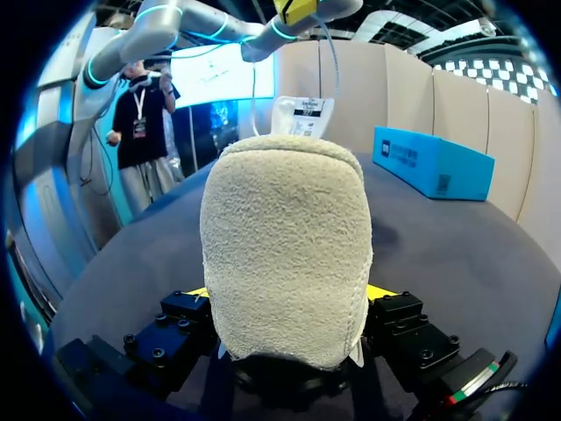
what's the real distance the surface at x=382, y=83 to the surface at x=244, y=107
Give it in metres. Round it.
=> 1.45 metres
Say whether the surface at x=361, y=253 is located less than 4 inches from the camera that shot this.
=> yep
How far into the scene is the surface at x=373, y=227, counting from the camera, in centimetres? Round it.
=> 25 centimetres
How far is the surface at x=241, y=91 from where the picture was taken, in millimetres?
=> 1414 millimetres
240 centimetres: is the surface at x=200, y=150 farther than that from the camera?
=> nope
